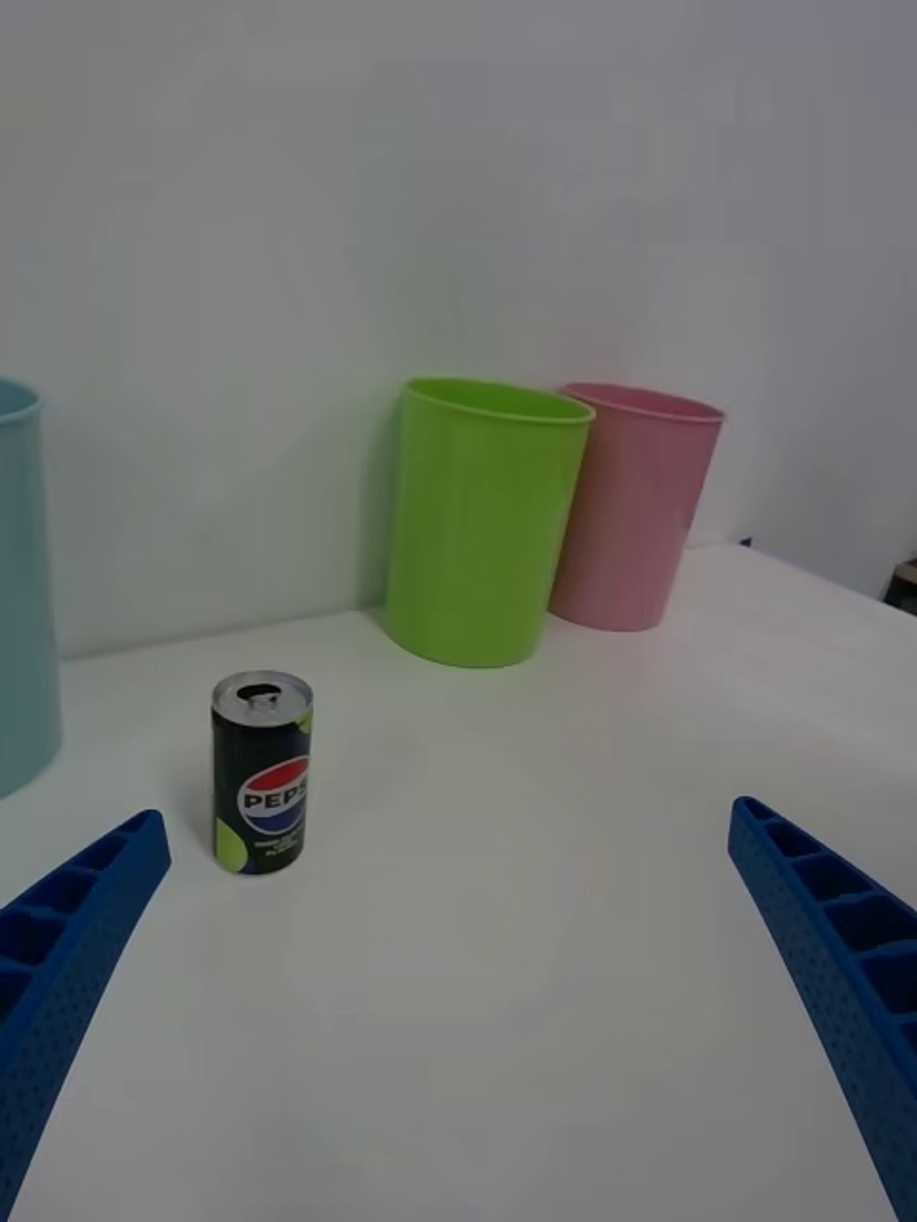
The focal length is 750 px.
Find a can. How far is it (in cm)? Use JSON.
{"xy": [262, 770], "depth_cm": 38.0}
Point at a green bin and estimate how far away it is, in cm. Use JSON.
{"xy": [480, 518], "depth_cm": 60.6}
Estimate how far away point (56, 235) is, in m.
0.47
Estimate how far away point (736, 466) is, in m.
1.00
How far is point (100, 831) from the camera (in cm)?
43.2
